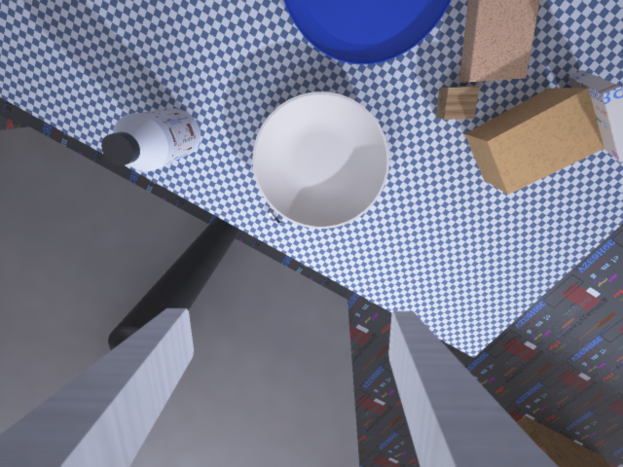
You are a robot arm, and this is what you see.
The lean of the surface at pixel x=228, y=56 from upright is 90°.
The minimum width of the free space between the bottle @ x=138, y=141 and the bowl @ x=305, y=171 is 7.9 cm.
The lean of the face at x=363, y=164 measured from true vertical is 56°.
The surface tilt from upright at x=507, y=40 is 90°.
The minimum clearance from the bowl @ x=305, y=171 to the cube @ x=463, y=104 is 6.8 cm.
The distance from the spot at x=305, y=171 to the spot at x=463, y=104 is 20.3 cm.
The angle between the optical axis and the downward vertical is 24°.
